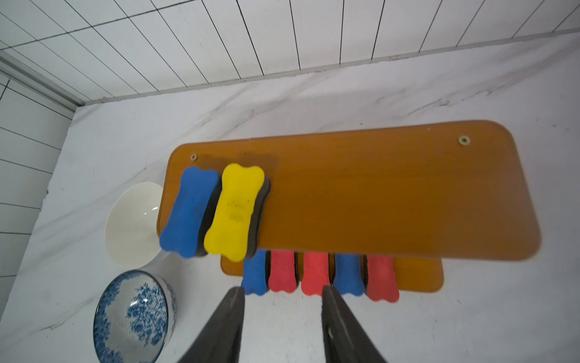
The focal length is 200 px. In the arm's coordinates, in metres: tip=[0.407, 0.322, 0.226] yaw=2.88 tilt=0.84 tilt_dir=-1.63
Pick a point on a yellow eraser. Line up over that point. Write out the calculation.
Yellow eraser: at (242, 180)
Going straight down, the gripper lands at: (315, 274)
Offset right in the image ≈ -0.045 m
Offset up in the image ≈ 0.073 m
Image right, in the arm's axes = (cos(yaw), sin(yaw)) = (cos(2.88), sin(2.88)) = (-0.966, 0.259)
Image up, in the arm's axes = (-sin(yaw), cos(yaw)) = (-0.259, -0.966)
Move = offset right · image right + offset up · image up = -0.045 · (-0.966, 0.259) + 0.073 · (-0.259, -0.966) = (0.025, -0.082) m
New position = tip + move = (0.407, 0.322) + (0.025, -0.082) = (0.432, 0.240) m
Distance to move = √(0.025² + (-0.082)²) = 0.086 m
Lined up to begin with (within 0.02 m)? 0.086 ≥ 0.02, so no
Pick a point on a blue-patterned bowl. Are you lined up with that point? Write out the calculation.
Blue-patterned bowl: at (133, 324)
Going straight down, the gripper lands at: (315, 274)
Offset right in the image ≈ -0.276 m
Offset up in the image ≈ -0.071 m
Image right, in the arm's axes = (cos(yaw), sin(yaw)) = (cos(2.88), sin(2.88)) = (-0.966, 0.259)
Image up, in the arm's axes = (-sin(yaw), cos(yaw)) = (-0.259, -0.966)
Move = offset right · image right + offset up · image up = -0.276 · (-0.966, 0.259) + (-0.071) · (-0.259, -0.966) = (0.285, -0.003) m
New position = tip + move = (0.407, 0.322) + (0.285, -0.003) = (0.692, 0.319) m
Distance to move = √(0.285² + (-0.003)²) = 0.285 m
Lined up (within 0.02 m)? 0.285 ≥ 0.02, so no
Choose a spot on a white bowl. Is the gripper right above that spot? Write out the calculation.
White bowl: at (131, 240)
Going straight down, the gripper lands at: (315, 274)
Offset right in the image ≈ -0.294 m
Offset up in the image ≈ 0.043 m
Image right, in the arm's axes = (cos(yaw), sin(yaw)) = (cos(2.88), sin(2.88)) = (-0.966, 0.259)
Image up, in the arm's axes = (-sin(yaw), cos(yaw)) = (-0.259, -0.966)
Move = offset right · image right + offset up · image up = -0.294 · (-0.966, 0.259) + 0.043 · (-0.259, -0.966) = (0.273, -0.118) m
New position = tip + move = (0.407, 0.322) + (0.273, -0.118) = (0.680, 0.204) m
Distance to move = √(0.273² + (-0.118)²) = 0.297 m
Lined up (within 0.02 m)? 0.297 ≥ 0.02, so no
